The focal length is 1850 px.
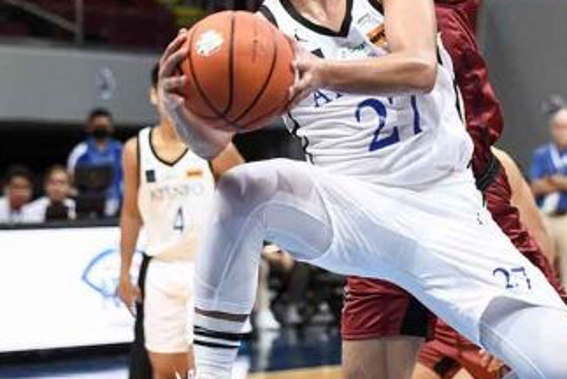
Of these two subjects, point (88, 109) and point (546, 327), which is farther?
point (88, 109)

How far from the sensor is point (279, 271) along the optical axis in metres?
16.7

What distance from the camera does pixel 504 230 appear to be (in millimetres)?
5714

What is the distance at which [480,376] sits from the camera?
678 cm

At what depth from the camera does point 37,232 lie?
1360cm

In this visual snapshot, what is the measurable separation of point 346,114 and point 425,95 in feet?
0.74

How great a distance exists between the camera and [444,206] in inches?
195

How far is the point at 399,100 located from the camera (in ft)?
16.4

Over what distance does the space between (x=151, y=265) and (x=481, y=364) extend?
7.95ft

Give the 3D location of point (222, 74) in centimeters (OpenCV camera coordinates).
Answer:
(-15, -28, 446)

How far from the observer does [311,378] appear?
42.4ft

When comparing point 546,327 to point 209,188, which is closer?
point 546,327

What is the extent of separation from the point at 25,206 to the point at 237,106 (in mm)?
10800

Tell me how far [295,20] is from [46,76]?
564 inches

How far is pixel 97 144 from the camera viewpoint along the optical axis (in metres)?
16.5

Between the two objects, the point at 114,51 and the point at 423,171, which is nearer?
the point at 423,171

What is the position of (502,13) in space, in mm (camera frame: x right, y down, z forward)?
(2683, -2156, 22484)

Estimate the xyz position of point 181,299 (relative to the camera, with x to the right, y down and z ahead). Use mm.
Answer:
(-466, 502, 8536)

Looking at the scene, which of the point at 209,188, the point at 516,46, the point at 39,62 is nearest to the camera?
the point at 209,188

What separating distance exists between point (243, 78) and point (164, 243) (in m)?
4.30

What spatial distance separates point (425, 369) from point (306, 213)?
258 centimetres

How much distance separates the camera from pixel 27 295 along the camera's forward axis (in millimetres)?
13626

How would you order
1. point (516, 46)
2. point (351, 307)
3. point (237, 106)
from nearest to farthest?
point (237, 106) → point (351, 307) → point (516, 46)
